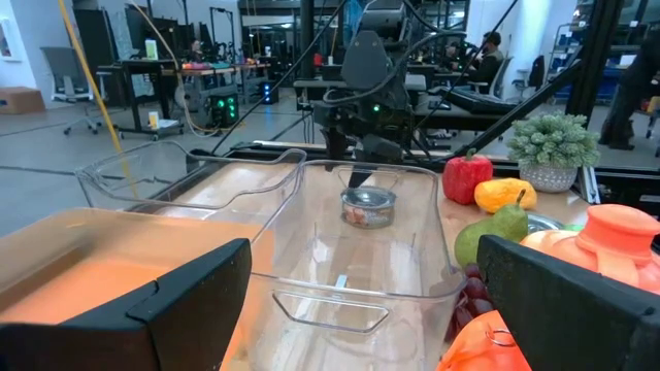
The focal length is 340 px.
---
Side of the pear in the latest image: right.
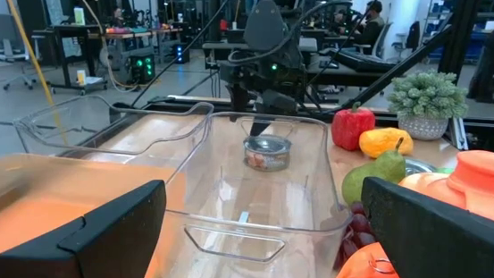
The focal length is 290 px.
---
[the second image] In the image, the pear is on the right.
